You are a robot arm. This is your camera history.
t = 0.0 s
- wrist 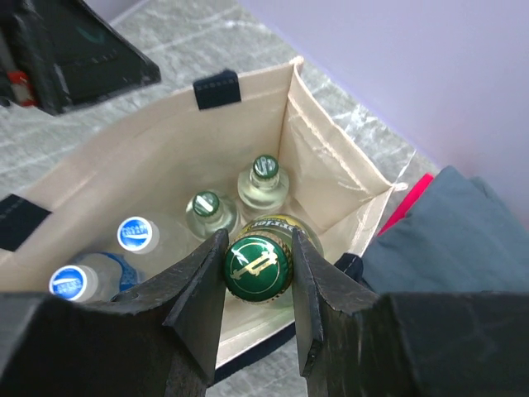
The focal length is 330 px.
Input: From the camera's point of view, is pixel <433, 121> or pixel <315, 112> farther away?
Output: Comparing pixel <433, 121> and pixel <315, 112>, the more distant object is pixel <433, 121>.
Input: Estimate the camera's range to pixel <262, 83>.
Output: The range from the camera to pixel <262, 83> is 28.0 centimetres.
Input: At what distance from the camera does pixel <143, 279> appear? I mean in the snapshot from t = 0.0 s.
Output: By my estimate, pixel <143, 279> is 33.7 centimetres from the camera.
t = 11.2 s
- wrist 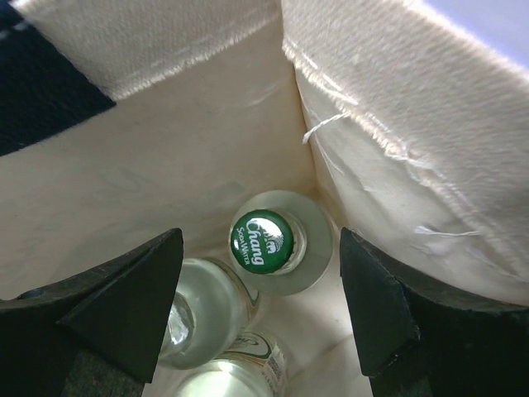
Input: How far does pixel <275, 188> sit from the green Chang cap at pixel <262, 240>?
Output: The distance from the green Chang cap at pixel <262, 240> to pixel <275, 188> is 6.1 centimetres.
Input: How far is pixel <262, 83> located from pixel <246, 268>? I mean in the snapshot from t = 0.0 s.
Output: The distance from pixel <262, 83> to pixel <246, 268> is 21.8 centimetres.
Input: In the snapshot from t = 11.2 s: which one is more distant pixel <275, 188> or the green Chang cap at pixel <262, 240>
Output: For pixel <275, 188> versus the green Chang cap at pixel <262, 240>, the deeper object is pixel <275, 188>.
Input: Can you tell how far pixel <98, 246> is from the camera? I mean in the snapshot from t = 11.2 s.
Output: The z-distance from the camera to pixel <98, 246> is 16.2 centimetres.
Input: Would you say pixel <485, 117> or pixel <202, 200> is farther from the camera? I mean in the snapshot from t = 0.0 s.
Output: Of pixel <485, 117> and pixel <202, 200>, the camera is farther from pixel <485, 117>.
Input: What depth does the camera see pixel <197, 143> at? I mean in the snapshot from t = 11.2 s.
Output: Along the camera's viewing axis, pixel <197, 143> is 11.3 centimetres out.
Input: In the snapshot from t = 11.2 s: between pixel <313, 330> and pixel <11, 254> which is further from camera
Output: Of pixel <313, 330> and pixel <11, 254>, the one sitting further away is pixel <313, 330>.
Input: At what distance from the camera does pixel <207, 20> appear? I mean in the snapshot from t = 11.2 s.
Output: Looking through the camera, pixel <207, 20> is about 6.9 centimetres away.
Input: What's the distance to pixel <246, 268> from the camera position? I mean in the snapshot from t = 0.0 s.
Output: Pixel <246, 268> sits 9.7 centimetres from the camera.
